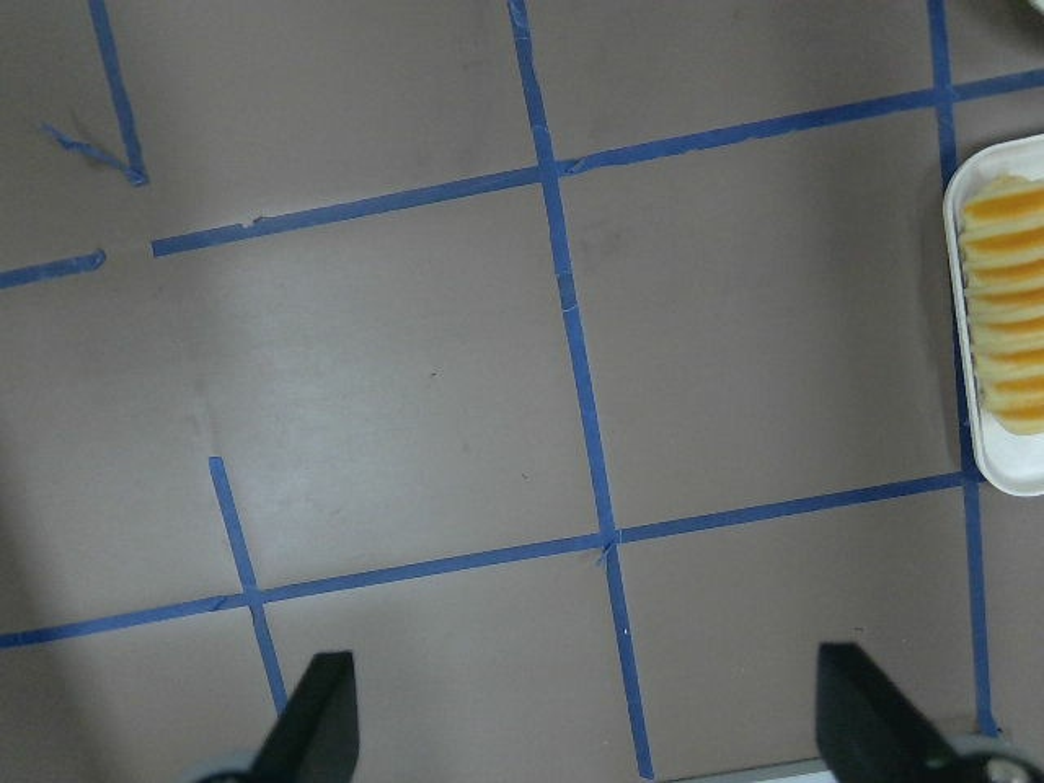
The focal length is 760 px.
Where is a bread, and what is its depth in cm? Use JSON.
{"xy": [1002, 237], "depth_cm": 42.6}
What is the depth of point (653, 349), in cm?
48.0
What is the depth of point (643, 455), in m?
0.494
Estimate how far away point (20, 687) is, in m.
0.536
